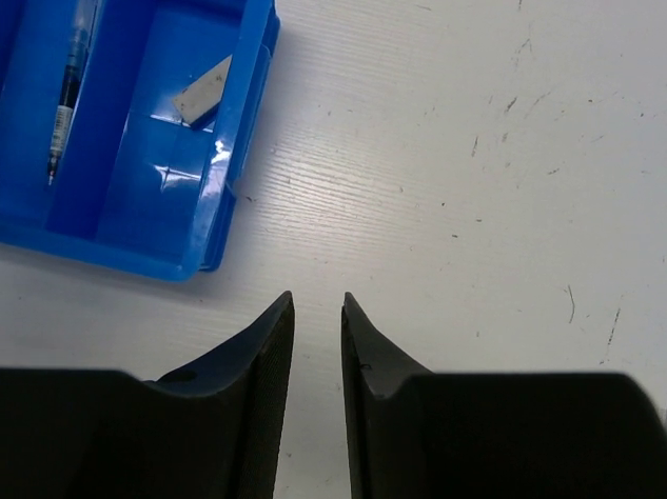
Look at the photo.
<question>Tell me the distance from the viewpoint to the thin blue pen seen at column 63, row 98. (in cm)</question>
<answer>27.2 cm.</answer>
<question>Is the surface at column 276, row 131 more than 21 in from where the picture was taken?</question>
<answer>No.</answer>
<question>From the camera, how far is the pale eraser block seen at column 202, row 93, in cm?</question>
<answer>27.7 cm.</answer>
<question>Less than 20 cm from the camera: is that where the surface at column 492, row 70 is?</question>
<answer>No.</answer>
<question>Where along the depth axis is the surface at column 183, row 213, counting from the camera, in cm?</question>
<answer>28.4 cm.</answer>
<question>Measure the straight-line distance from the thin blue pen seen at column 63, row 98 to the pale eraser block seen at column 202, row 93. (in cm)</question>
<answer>9.1 cm.</answer>
